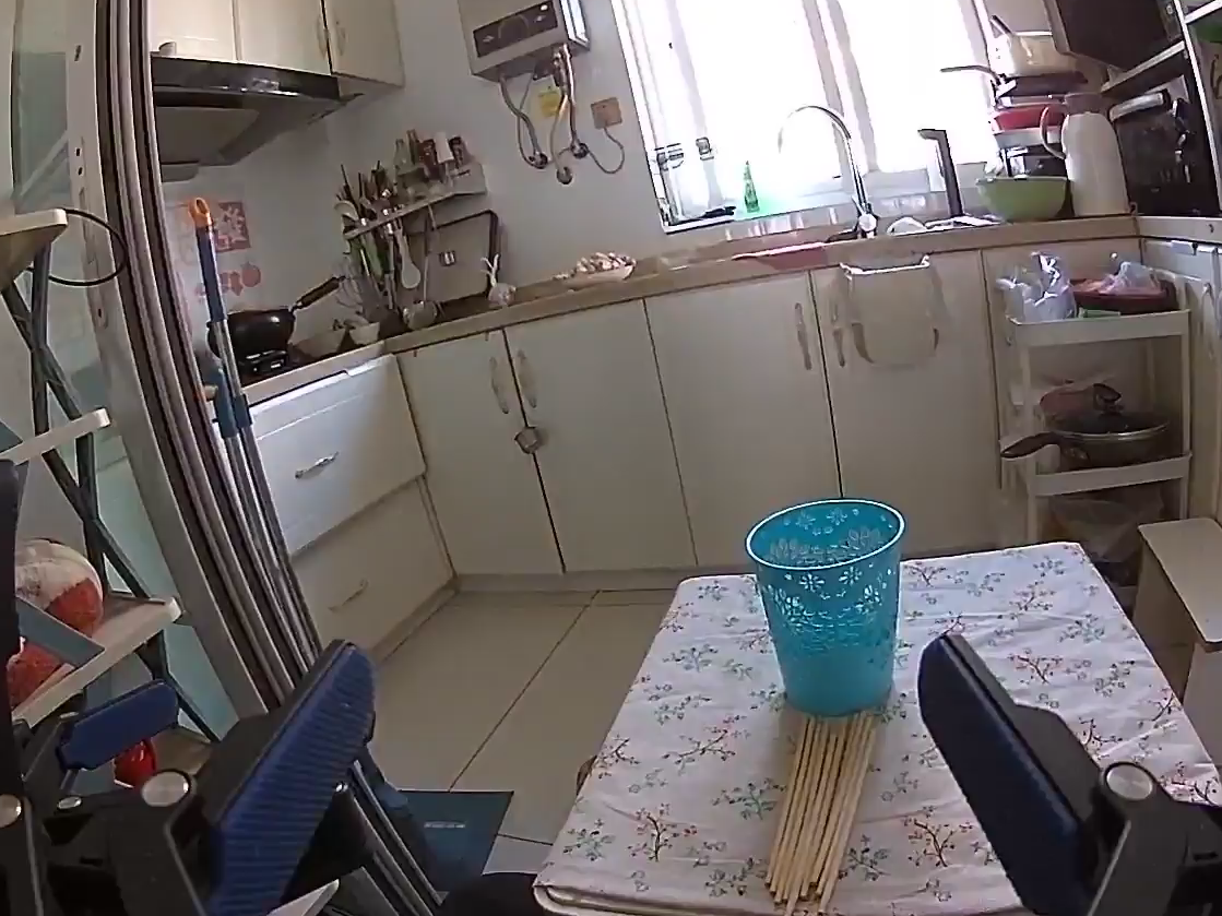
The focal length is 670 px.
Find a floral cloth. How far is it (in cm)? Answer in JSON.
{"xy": [679, 799], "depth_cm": 47.5}
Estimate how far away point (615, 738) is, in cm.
56.3
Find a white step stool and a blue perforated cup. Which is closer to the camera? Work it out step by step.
White step stool: at (1207, 613), depth ≈ 67.7 cm
Blue perforated cup: at (831, 613), depth ≈ 49.4 cm
Comparison: 49.4 < 67.7
Closer to the camera: blue perforated cup
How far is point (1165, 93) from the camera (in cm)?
93.2
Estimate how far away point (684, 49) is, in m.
1.766
